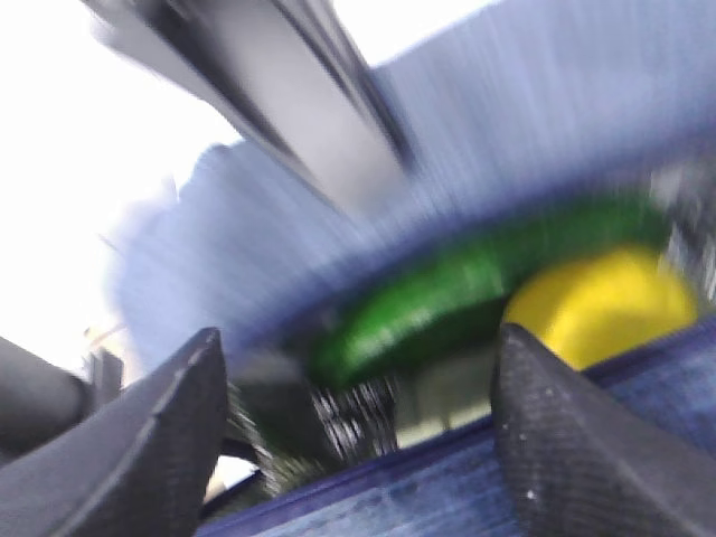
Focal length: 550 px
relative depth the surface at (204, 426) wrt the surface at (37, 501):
4.2 centimeters
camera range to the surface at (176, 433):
8.9 centimeters
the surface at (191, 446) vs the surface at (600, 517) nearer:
the surface at (600, 517)
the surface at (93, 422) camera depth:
8.1 centimeters
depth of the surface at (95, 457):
7.1 centimeters
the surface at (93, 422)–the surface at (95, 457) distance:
1.1 centimeters
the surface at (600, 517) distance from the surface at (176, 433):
6.3 centimeters
